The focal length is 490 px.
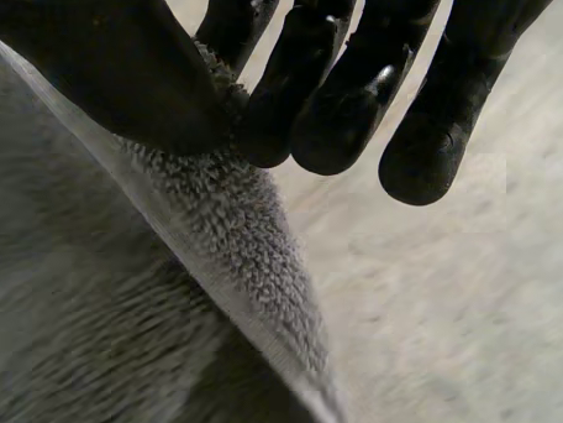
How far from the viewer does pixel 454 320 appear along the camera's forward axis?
63.1 centimetres

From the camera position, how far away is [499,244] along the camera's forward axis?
680mm

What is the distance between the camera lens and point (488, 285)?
25.68 inches

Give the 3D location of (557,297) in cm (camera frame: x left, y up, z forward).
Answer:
(-35.7, -11.1, 63.9)

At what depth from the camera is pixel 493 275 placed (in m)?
0.659

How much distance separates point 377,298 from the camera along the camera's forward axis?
2.134 ft

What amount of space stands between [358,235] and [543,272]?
248 millimetres

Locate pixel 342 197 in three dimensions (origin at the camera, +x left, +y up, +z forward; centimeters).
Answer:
(-9.0, 2.1, 72.9)

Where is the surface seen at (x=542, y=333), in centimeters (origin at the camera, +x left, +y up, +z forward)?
(-32.7, -15.2, 61.7)

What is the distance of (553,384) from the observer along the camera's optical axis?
58.9 centimetres

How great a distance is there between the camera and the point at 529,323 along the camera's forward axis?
0.625m

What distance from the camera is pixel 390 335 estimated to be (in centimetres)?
62.5

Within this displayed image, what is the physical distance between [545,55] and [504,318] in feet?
1.608

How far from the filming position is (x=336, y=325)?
2.086ft

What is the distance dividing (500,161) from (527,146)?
2.12 inches

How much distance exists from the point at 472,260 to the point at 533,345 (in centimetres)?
12.8

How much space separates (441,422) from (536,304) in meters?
0.200

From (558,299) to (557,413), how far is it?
14.2 centimetres
